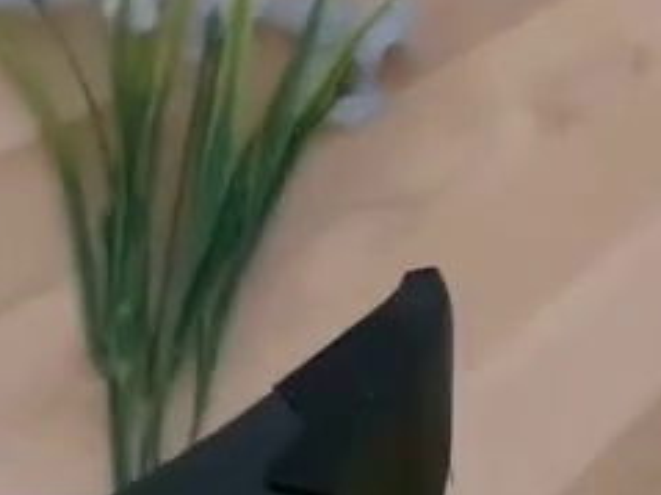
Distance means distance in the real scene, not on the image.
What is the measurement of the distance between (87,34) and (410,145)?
0.375 ft

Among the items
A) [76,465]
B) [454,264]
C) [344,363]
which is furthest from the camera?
[454,264]

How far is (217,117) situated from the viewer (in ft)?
0.967

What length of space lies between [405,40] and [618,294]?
12.3 centimetres

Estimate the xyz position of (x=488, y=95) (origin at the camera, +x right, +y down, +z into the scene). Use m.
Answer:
(0.059, -0.057, 0.330)

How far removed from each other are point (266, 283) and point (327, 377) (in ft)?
0.681

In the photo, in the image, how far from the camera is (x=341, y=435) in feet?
0.225

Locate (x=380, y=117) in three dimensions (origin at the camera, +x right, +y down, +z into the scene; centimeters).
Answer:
(1.8, -4.6, 31.8)

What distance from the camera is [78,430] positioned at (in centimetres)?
25.9

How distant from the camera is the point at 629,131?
334 millimetres

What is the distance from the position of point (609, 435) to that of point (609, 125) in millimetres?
122

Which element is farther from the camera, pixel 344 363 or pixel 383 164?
pixel 383 164

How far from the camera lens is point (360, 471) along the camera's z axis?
6.6cm

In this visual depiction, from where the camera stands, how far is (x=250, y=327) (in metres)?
0.278

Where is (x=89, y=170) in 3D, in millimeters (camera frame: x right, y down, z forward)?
(-72, -24, 291)

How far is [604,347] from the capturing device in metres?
0.293

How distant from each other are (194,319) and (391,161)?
8.6cm

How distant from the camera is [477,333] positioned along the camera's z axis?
0.288 metres

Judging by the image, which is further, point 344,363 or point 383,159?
point 383,159

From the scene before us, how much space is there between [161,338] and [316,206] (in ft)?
0.216

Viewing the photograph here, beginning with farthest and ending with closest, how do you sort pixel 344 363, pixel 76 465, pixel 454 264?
pixel 454 264
pixel 76 465
pixel 344 363

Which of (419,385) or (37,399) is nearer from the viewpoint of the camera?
(419,385)

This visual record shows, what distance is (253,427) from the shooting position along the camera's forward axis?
0.235ft
